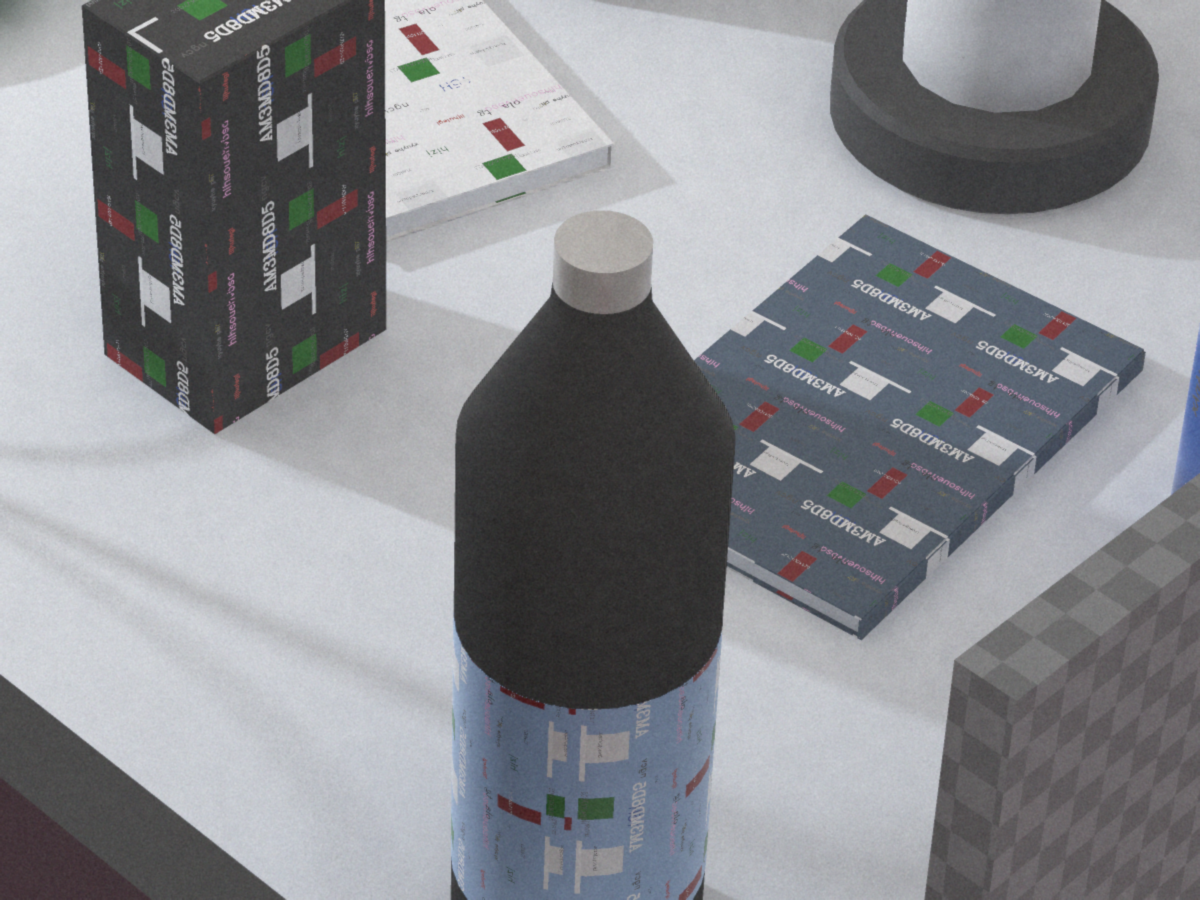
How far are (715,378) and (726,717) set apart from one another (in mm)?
180

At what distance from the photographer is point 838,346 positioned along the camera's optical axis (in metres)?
1.666

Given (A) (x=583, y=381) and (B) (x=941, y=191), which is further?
(B) (x=941, y=191)

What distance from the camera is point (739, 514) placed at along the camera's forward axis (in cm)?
158.9

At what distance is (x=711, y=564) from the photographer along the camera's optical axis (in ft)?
4.243

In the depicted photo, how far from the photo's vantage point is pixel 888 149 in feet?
5.733

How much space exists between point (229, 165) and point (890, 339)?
11.47 inches

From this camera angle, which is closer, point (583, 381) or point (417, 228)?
point (583, 381)

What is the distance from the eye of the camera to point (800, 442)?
63.84 inches

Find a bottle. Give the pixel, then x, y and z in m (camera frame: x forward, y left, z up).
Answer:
[588, 593], at (1.272, 0.004, -0.044)

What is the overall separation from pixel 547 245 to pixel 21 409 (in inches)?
9.32

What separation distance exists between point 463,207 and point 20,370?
0.677 ft

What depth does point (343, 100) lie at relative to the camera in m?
1.582

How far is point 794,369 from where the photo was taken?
165.4 cm

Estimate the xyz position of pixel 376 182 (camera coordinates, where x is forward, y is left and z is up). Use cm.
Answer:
(162.5, 8.8, 10.6)

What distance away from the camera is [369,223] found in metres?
1.635

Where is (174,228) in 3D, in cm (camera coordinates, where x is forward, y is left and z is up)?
(157.6, 16.3, 8.5)

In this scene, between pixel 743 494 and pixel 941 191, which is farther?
pixel 941 191
